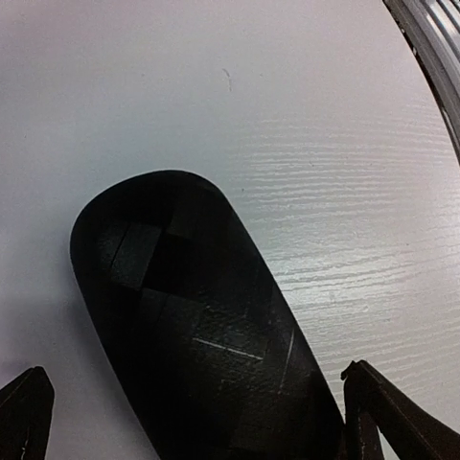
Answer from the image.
L/R offset from the gripper to the black case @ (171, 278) = 0.5 centimeters left.
gripper advance to level with the black case = 2.0 centimeters.
